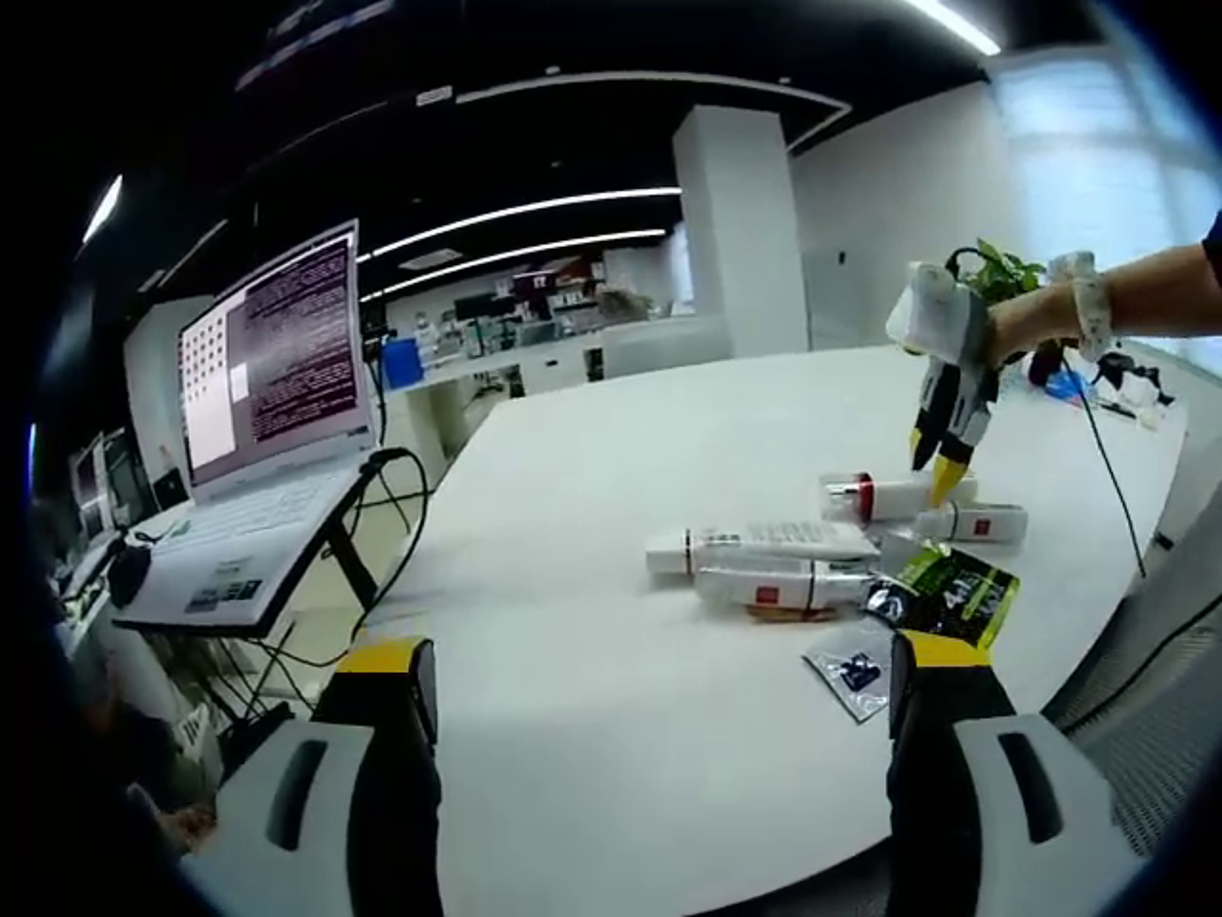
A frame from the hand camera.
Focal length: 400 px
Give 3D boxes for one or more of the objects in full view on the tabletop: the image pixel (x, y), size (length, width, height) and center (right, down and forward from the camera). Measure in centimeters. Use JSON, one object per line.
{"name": "white bottle", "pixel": [751, 581], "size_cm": [12.2, 2.5, 3.3], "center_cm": [11.9, 9.1, 24.6]}

